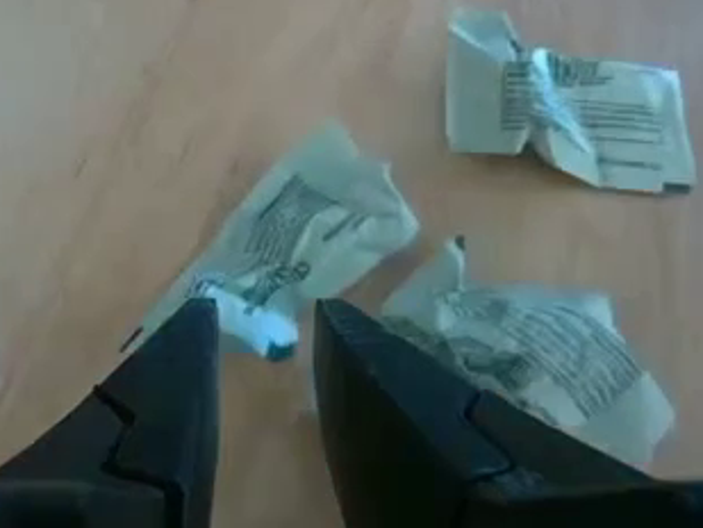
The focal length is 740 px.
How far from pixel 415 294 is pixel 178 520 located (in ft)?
0.260

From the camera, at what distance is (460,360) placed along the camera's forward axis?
0.425ft

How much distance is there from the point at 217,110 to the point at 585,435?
90 mm

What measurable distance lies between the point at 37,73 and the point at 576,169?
11.1 cm

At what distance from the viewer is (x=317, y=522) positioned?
0.127 metres

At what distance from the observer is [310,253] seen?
5.21 inches

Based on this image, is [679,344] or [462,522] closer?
[462,522]

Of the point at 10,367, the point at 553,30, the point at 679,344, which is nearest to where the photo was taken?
the point at 10,367

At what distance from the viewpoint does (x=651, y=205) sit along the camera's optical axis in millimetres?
161

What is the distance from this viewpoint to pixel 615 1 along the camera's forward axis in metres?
0.179

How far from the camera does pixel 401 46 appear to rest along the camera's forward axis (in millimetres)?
164

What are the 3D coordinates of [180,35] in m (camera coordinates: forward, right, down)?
(0.154, -0.037, -0.049)

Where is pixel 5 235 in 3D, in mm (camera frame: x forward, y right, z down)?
(132, -65, -5)

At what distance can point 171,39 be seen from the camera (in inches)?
6.03

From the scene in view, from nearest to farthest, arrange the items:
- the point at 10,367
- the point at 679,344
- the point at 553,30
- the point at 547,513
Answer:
the point at 547,513, the point at 10,367, the point at 679,344, the point at 553,30

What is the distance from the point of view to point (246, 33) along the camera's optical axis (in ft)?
0.517

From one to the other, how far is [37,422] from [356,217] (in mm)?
66

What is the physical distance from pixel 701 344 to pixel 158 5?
0.419 ft

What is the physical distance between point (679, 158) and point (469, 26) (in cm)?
5.0

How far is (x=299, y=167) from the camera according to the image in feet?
0.465

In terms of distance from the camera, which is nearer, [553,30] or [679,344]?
[679,344]

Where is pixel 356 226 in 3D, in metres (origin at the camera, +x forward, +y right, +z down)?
(0.135, 0.000, -0.007)
